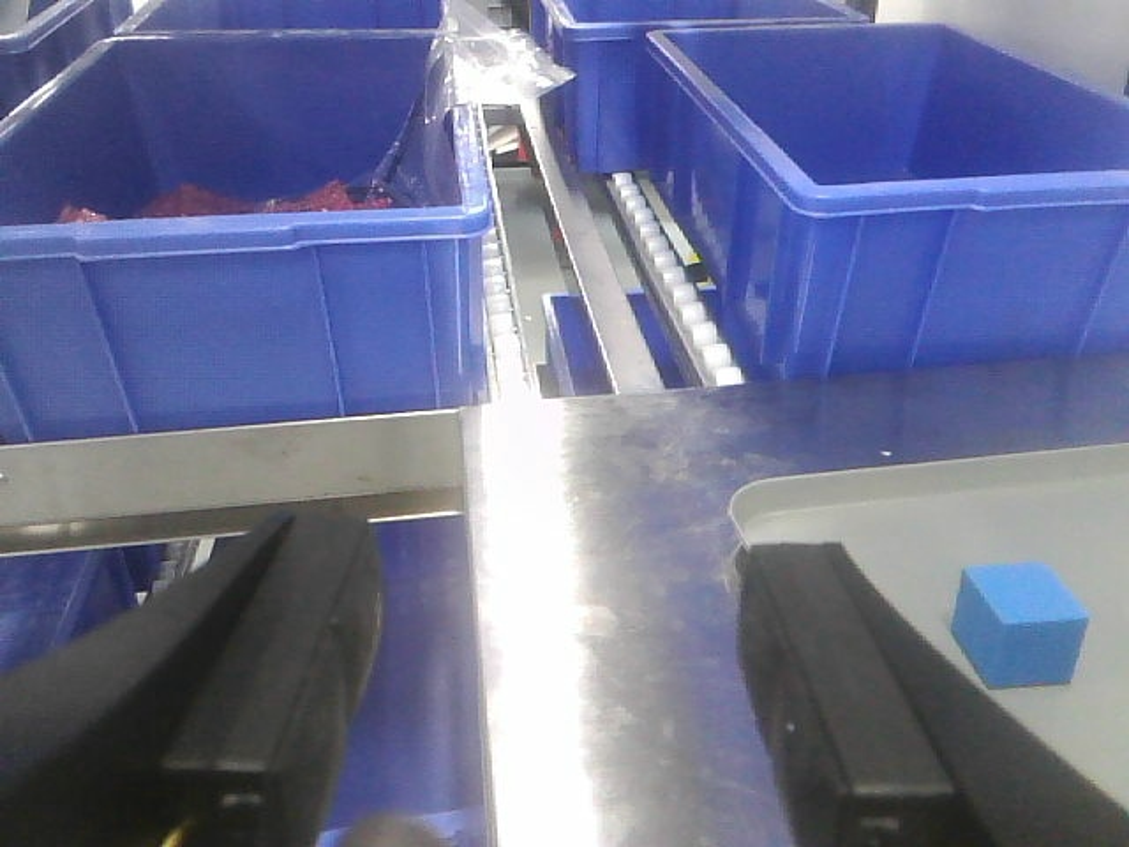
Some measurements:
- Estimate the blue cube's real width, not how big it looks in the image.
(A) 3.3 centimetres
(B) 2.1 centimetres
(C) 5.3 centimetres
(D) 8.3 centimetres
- (C) 5.3 centimetres
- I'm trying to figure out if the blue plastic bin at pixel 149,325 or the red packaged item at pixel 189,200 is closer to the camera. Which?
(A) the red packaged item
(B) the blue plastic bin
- (B) the blue plastic bin
